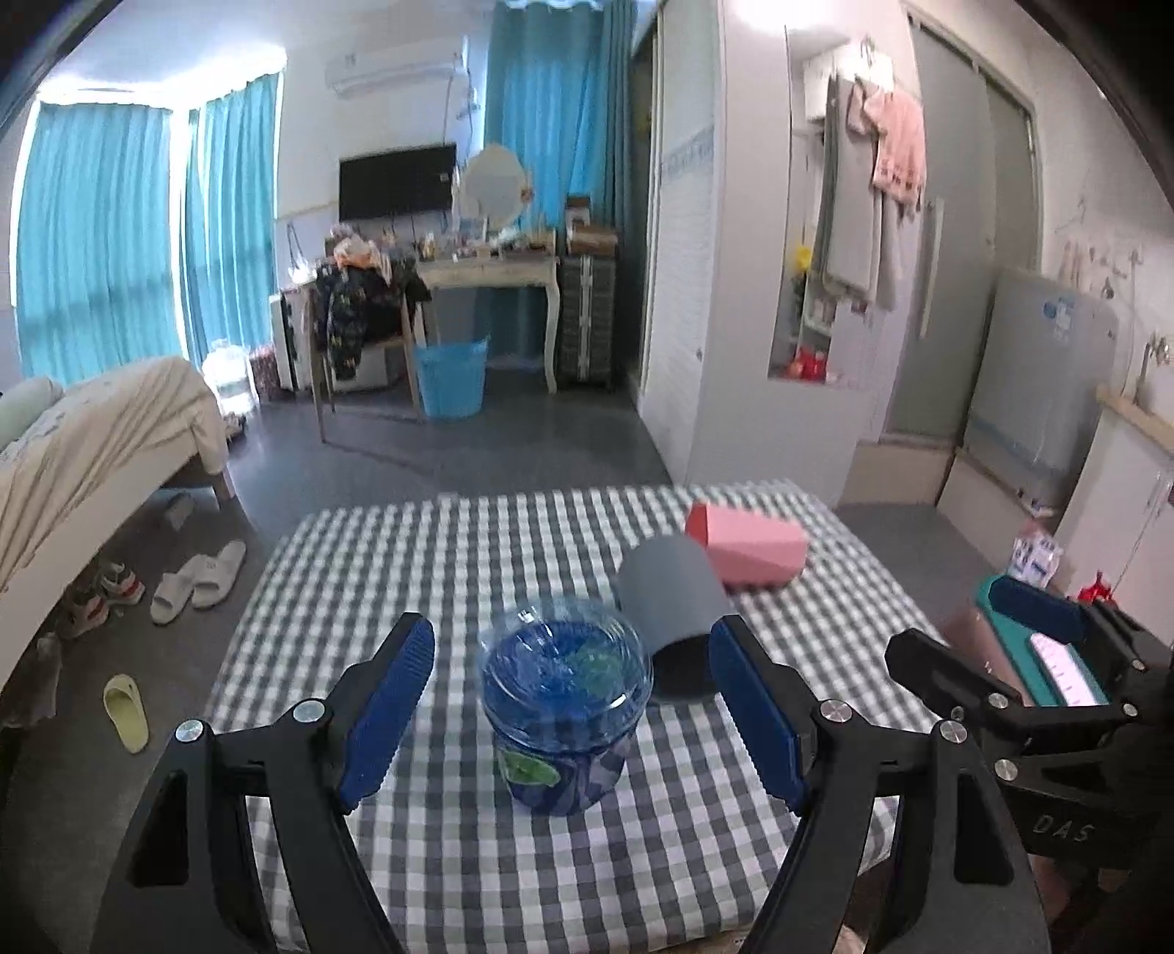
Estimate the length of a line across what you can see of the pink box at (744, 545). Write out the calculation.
Actual span: about 6.0 cm
Edge pixels: (737, 585), (750, 511)
Span in the image = sqrt((750 - 737)^2 + (585 - 511)^2) = 75 px
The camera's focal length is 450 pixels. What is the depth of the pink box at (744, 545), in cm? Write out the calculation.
Distance = focal length * actual span / span in the image = 450 * 6.0 / 75 = 36.0 cm
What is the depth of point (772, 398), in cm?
120.0
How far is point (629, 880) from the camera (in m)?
0.165
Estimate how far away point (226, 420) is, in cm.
184.2
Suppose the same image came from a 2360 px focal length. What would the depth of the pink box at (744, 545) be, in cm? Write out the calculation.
Distance = focal length * actual span / span in the image = 2360 * 6.0 / 75 = 188.8 cm
